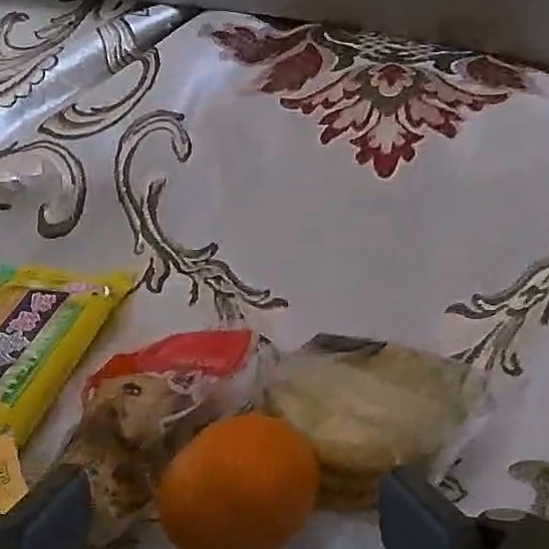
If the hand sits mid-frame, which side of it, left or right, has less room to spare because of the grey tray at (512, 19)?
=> Right.
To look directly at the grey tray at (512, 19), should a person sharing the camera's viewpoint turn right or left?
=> Right.
